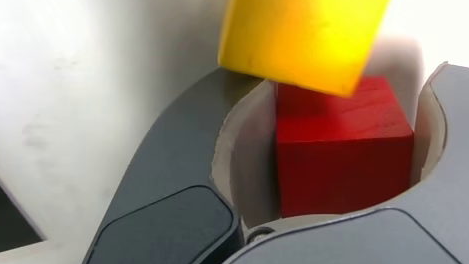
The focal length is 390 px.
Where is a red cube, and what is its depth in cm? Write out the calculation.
Pixel: (343, 148)
Edge pixels: (276, 149), (412, 142)
Span in the image = sqrt((412 - 276)^2 + (149 - 142)^2) = 136 px
Real span: about 3.8 cm
Depth = focal length * real span / span in the image = 390 * 3.8 / 136 = 10.9 cm
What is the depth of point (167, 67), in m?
0.148
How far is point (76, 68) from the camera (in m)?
0.146
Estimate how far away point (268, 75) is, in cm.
10.8
